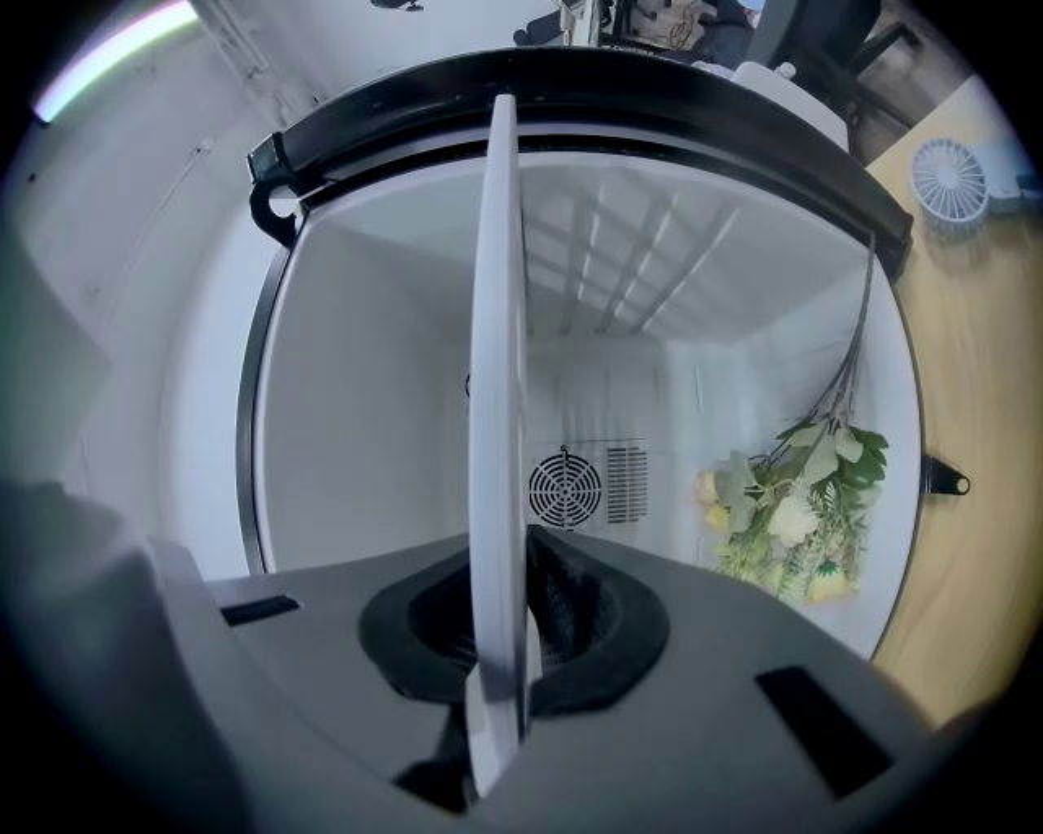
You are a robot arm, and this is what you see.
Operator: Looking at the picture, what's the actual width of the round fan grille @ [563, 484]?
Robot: 3.2 in.
